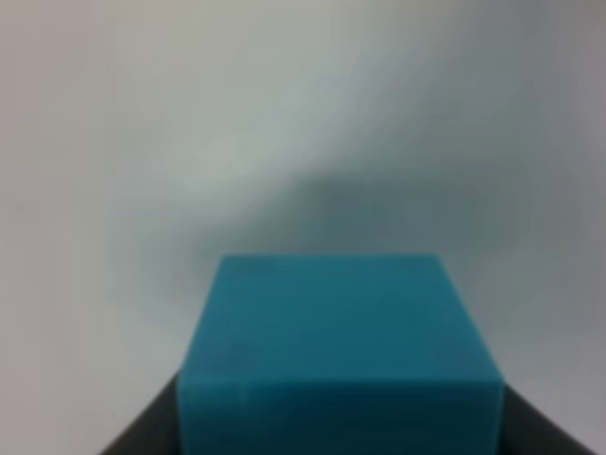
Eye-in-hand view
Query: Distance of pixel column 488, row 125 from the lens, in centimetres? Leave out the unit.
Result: 13.3
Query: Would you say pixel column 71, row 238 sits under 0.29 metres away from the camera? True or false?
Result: True
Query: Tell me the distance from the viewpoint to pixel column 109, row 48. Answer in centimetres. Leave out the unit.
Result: 13.7
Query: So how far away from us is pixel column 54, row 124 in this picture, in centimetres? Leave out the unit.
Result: 14.2
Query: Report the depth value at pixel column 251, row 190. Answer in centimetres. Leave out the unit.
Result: 14.1
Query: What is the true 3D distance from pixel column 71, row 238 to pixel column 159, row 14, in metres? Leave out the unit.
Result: 0.056
